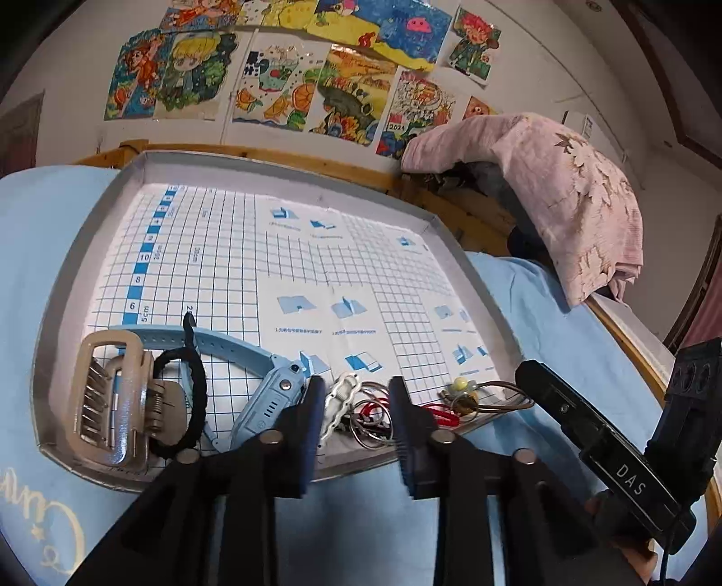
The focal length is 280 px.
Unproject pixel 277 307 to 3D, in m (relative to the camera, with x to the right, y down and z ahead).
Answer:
(-0.052, -0.004, 0.177)

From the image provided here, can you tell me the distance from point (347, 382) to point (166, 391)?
0.341ft

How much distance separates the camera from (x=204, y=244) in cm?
17.6

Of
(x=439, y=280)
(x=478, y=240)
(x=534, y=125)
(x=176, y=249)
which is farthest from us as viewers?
(x=478, y=240)

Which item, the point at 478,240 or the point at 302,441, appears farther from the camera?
the point at 478,240

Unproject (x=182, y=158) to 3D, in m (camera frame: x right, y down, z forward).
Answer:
(-0.162, -0.144, 0.191)

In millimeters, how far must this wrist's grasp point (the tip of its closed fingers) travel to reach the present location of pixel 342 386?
34

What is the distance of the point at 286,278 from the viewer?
0.641 ft

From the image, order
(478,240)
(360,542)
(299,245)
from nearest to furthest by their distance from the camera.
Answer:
(360,542)
(299,245)
(478,240)

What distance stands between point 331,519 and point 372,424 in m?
0.062

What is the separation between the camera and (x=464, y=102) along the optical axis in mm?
823

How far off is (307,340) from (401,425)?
0.098 meters

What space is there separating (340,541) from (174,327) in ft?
0.443

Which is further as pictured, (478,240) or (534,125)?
(478,240)

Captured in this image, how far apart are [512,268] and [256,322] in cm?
40.1

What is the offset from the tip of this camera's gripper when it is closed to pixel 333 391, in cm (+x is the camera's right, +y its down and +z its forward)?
(-1.3, 1.0, 2.6)

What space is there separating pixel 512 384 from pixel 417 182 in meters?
0.890

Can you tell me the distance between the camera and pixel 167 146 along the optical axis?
66.2cm

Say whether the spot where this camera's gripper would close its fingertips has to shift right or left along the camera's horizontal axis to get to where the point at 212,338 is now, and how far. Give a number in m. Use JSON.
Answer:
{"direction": "left", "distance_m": 0.070}

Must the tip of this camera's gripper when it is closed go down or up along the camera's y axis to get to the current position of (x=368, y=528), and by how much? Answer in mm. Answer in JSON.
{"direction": "down", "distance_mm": 78}

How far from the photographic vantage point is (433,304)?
263mm

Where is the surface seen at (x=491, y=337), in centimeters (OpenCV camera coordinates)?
(13.9, 2.4, 26.4)

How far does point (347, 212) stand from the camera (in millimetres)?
297

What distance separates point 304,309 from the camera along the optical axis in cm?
18.8

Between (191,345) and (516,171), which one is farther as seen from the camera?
(516,171)

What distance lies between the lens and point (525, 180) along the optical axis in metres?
0.429

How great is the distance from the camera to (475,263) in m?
0.376
